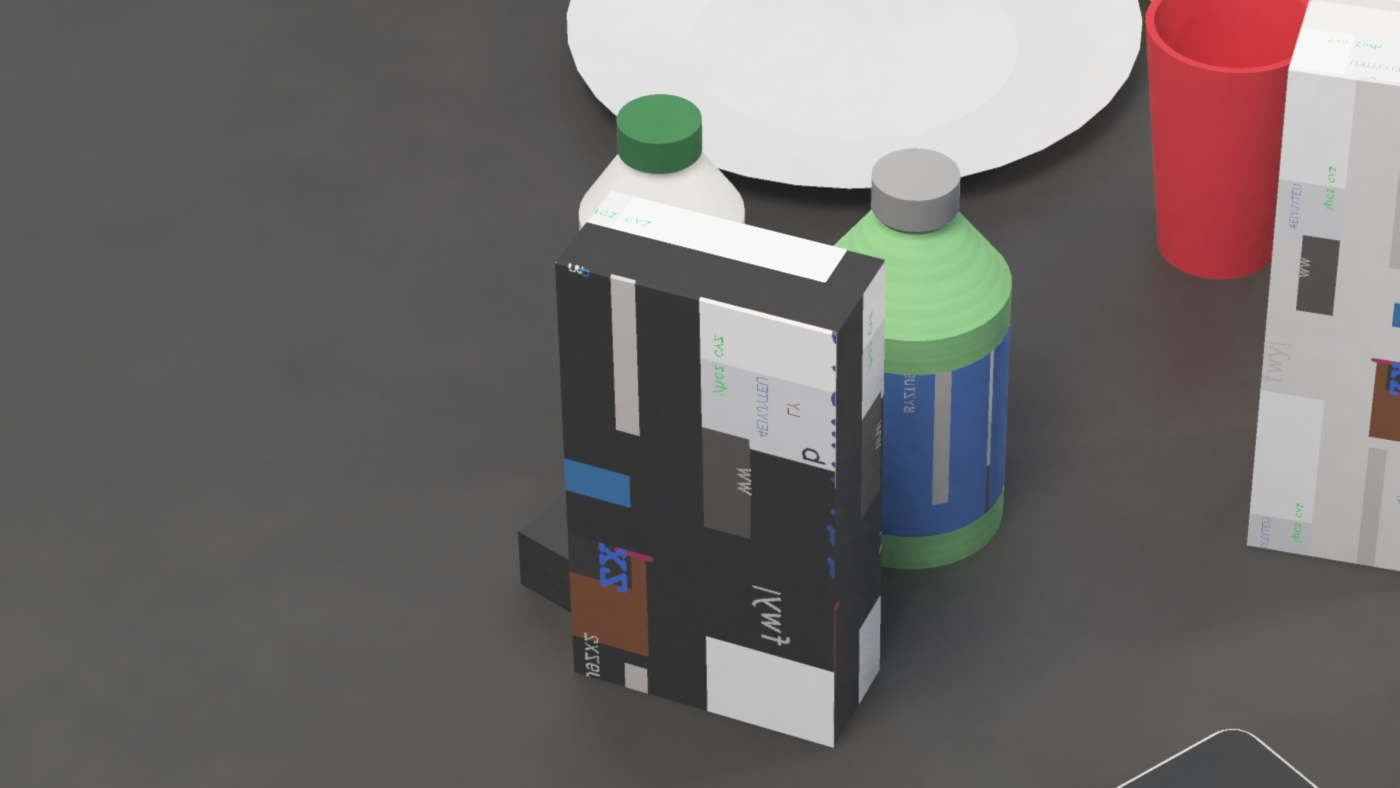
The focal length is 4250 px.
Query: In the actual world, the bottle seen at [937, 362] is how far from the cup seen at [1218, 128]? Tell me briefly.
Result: Just about 19 cm.
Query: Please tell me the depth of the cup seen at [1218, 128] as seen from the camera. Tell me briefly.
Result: 158 cm.
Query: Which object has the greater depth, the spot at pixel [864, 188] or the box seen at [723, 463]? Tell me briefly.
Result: The spot at pixel [864, 188] is more distant.
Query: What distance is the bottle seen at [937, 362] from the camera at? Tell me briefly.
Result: Roughly 144 cm.
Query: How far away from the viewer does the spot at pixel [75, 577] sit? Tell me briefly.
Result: About 151 cm from the camera.
